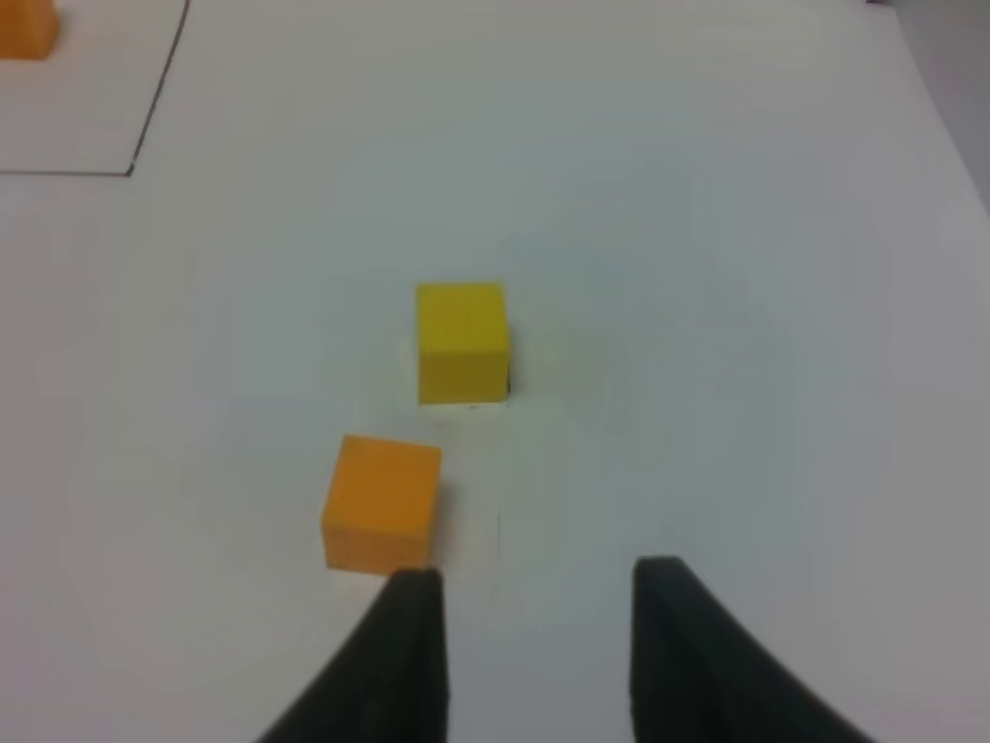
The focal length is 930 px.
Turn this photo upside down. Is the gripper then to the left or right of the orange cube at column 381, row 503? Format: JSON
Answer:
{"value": "left"}
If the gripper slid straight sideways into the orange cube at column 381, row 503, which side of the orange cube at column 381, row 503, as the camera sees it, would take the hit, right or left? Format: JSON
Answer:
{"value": "right"}
